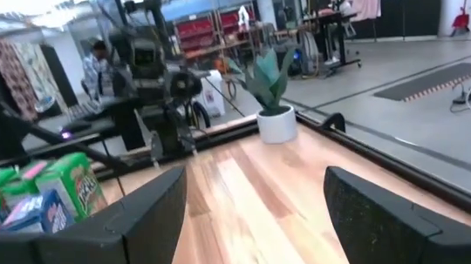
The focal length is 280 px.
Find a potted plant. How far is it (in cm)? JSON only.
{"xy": [265, 84], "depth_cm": 69.6}
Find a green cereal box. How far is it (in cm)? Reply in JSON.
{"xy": [67, 177], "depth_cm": 40.8}
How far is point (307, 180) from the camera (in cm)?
53.9
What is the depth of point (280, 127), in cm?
71.8
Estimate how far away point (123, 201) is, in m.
0.074
